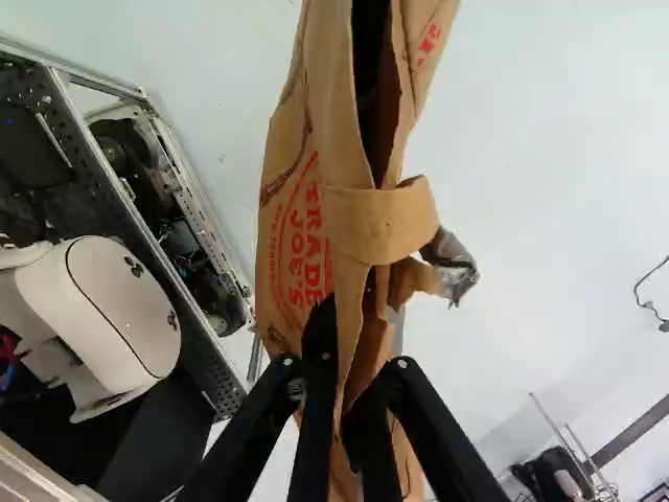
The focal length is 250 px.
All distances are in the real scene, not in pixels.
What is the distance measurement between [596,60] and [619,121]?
8.04 inches

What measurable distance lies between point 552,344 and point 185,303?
4.386 ft

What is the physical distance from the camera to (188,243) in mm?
543

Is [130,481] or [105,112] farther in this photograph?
[105,112]

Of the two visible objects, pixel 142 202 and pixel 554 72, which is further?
pixel 554 72

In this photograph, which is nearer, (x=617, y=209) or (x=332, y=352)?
(x=332, y=352)

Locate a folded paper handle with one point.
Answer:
(381,222)

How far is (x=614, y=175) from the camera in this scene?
75.9 cm

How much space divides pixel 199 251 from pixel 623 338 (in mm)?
1771

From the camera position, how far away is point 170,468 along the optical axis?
0.299m

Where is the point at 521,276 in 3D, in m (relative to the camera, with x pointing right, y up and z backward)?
(0.620, -0.048, -0.861)

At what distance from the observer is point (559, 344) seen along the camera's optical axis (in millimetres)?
1048

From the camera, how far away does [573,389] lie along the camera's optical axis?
1.208m

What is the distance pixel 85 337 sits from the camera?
8.10 inches

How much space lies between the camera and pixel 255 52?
496 mm

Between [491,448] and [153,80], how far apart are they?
1.939m

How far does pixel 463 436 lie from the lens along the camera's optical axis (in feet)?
0.304

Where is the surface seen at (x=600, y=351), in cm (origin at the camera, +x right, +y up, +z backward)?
(120.2, -41.5, -112.8)
